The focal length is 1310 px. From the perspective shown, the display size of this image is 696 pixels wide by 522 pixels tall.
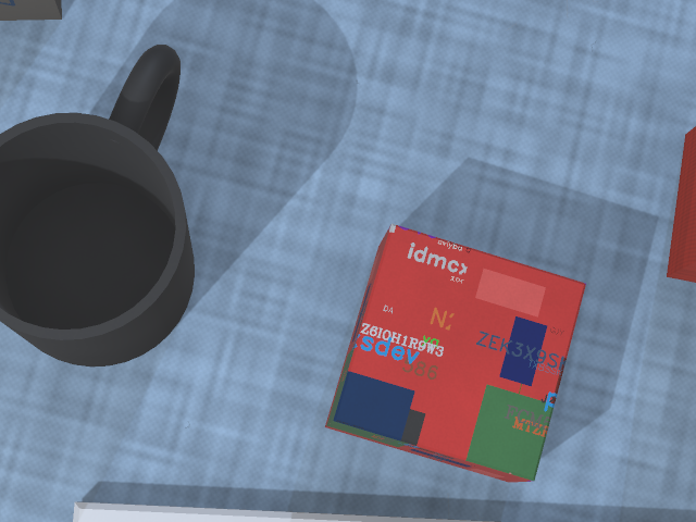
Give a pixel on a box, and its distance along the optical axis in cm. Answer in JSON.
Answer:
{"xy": [457, 356], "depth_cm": 42.0}

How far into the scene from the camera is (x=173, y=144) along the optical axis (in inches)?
18.38

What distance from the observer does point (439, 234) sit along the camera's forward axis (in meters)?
0.469

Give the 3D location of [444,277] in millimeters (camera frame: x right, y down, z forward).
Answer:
(31, 5, 424)

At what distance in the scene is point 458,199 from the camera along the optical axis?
47.2 centimetres

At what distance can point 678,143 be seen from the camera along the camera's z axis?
1.584ft

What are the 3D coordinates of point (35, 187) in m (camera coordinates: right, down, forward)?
(-0.103, -0.024, 0.437)

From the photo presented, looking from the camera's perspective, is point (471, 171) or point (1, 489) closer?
point (1, 489)

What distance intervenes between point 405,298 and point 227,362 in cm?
7.2

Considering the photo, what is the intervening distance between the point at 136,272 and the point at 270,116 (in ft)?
0.242

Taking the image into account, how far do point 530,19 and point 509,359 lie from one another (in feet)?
0.456

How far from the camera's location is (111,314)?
0.451 meters

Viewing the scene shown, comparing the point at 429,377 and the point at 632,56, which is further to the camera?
the point at 632,56

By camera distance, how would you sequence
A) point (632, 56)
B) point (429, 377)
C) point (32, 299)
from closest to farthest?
1. point (429, 377)
2. point (32, 299)
3. point (632, 56)

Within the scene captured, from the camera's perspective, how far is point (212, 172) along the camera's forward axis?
0.466 meters

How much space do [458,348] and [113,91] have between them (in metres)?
0.155

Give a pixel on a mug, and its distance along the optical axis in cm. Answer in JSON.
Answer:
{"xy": [81, 225], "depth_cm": 45.5}

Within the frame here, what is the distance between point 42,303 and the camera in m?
0.449

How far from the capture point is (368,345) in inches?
16.45
